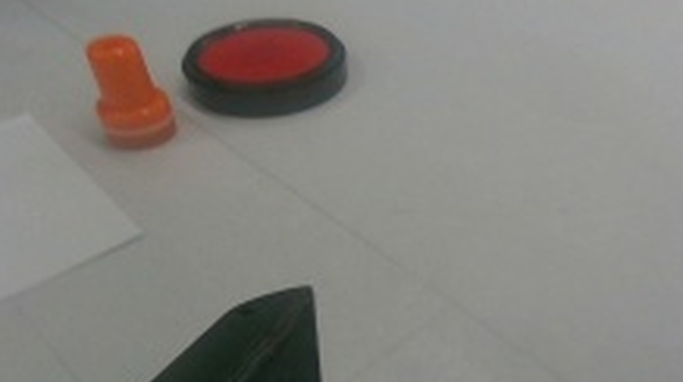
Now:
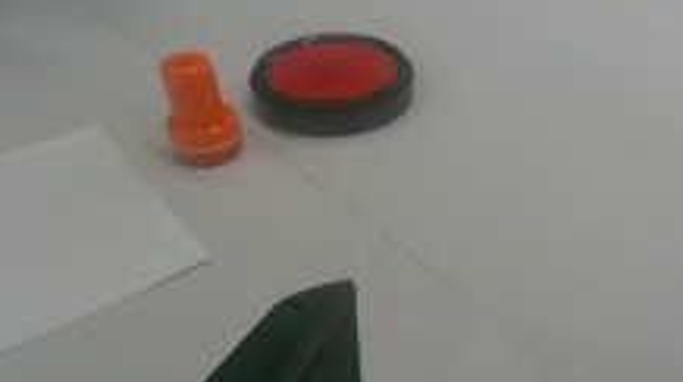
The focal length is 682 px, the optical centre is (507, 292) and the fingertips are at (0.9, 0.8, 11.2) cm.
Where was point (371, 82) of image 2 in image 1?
[303, 64]
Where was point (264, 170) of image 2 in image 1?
[198, 151]
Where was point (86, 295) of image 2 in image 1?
[16, 274]
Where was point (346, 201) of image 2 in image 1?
[280, 178]
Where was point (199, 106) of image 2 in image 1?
[128, 88]
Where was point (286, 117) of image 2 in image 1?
[219, 99]
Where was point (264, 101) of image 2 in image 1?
[196, 85]
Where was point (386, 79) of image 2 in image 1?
[319, 61]
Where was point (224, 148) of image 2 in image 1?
[155, 130]
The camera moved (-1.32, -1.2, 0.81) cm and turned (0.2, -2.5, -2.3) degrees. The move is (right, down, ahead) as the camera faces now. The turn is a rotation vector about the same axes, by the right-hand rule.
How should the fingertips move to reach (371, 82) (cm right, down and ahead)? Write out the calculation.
Same point in image 1: (303, 64)
Lens distortion: small
With the camera's turn undone = (303, 64) rotated by (-0.2, 2.5, 2.3) degrees = (344, 62)
Parallax in x = 344 − 371 = -27 px
Pixels from centre = 344 − 507 = -163 px
Depth = (focal length × move right − pixels from centre × move ahead) / parallax = (682 × (-1.32) − (-163) × 0.81) / (-27) = (-900.24 − (-132.03)) / (-27) = -768.21 / (-27) = 28.5 cm
Right of the camera = (x − centre x) × depth / focal length = (371 − 507) × 28.5 / 682 = -5.7 cm
Down from the camera = (y − centre y) × depth / focal length = (82 − 292) × 28.5 / 682 = -8.8 cm
From the fingertips = (right, down, depth) − fingertips = (-5.7, -8.8, 28.5) − (0.9, 0.8, 11.2) = (-6.6, -9.6, 17.3) cm
Would closing now pinch that exact spot? no
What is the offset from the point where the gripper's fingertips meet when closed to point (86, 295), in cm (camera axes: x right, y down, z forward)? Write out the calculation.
Same point in image 1: (16, 274)
Lens distortion: small
With the camera's turn undone = (16, 274) rotated by (-0.2, 2.5, 2.3) degrees = (61, 258)
Parallax in y = 258 − 295 = -37 px
Pixels from centre = 258 − 292 = -34 px
Depth = (focal length × move down − pixels from centre × move ahead) / parallax = (682 × (-1.2) − (-34) × 0.81) / (-37) = (-818.4 − (-27.54)) / (-37) = -790.86 / (-37) = 21.4 cm
Right of the camera = (x − centre x) × depth / focal length = (86 − 507) × 21.4 / 682 = -13.2 cm
Down from the camera = (y − centre y) × depth / focal length = (295 − 292) × 21.4 / 682 = 0.1 cm
From the fingertips = (right, down, depth) − fingertips = (-13.2, 0.1, 21.4) − (0.9, 0.8, 11.2) = (-14.1, -0.7, 10.2) cm
Would closing now pinch that exact spot? no
